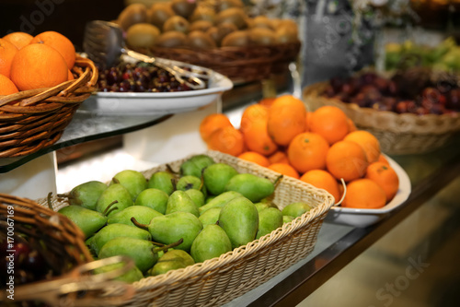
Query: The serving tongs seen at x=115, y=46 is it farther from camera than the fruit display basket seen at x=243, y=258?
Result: yep
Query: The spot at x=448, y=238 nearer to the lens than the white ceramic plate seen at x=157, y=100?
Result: nope
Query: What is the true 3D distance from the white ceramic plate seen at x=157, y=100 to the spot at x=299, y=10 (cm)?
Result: around 70.0 centimeters
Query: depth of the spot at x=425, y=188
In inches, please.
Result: around 52.9 inches
